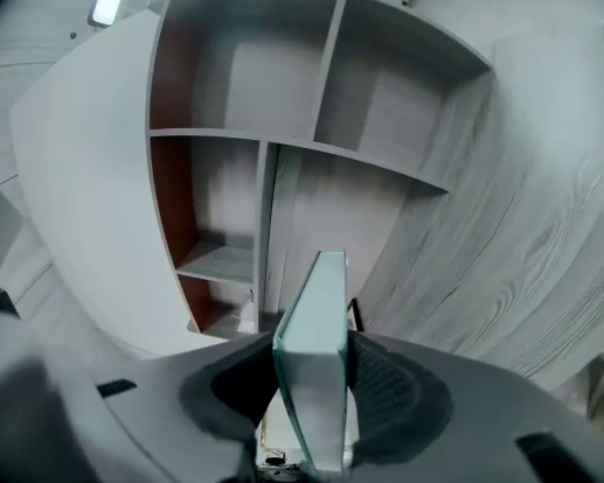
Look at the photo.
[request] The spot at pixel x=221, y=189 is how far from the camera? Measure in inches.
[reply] 16.2 in
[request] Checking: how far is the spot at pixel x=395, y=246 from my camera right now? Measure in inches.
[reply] 16.9 in
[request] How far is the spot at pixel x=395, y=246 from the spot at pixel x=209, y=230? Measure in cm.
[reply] 51.3 cm
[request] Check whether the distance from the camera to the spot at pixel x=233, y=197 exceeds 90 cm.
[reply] no
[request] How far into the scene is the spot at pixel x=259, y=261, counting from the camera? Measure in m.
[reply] 0.380 m
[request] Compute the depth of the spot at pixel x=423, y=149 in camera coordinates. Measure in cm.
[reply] 33.9 cm
